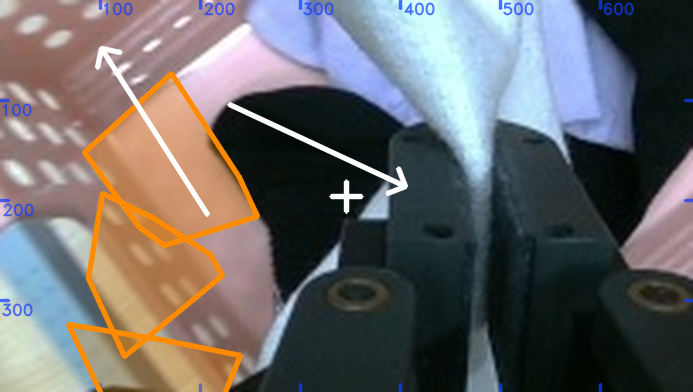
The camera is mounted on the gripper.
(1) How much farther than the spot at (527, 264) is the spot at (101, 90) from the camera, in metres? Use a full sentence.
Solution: With the spot at (527, 264) set to zero depth, the spot at (101, 90) sits at 0.183 m.
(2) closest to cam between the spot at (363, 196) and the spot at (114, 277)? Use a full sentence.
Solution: Of the spot at (363, 196) and the spot at (114, 277), the one in front from the camera's view is the spot at (114, 277).
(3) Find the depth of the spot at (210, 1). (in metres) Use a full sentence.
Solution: Measured from the camera, the spot at (210, 1) is 0.262 m away.
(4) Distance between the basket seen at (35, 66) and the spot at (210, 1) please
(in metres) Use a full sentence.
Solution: The real-world distance between the basket seen at (35, 66) and the spot at (210, 1) is approximately 0.060 m.
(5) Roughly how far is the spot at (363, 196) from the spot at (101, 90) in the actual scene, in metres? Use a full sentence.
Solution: The Euclidean distance from the spot at (363, 196) to the spot at (101, 90) measures 0.102 m.
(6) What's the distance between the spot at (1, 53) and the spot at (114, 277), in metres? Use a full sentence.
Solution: The vector from the spot at (1, 53) to the spot at (114, 277) has a length of 0.081 m.
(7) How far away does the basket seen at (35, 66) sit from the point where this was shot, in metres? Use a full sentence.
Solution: As far as I can tell, the basket seen at (35, 66) is 0.248 m from the camera.
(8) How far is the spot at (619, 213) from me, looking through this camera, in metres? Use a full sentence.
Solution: Seen from the camera, the spot at (619, 213) lies at a depth of 0.236 m.
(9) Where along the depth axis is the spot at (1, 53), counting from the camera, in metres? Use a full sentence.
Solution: As far as I can tell, the spot at (1, 53) is 0.230 m from the camera.
